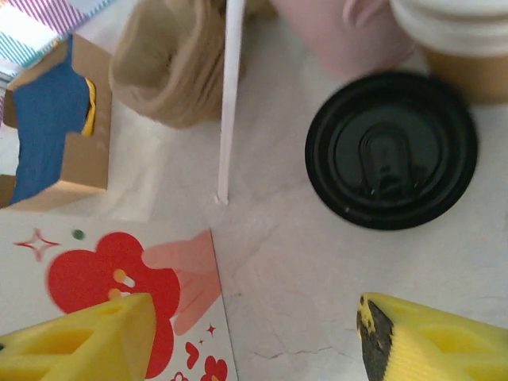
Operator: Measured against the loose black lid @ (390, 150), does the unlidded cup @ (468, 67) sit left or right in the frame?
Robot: right
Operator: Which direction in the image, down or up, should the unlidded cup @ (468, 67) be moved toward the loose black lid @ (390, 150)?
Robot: down
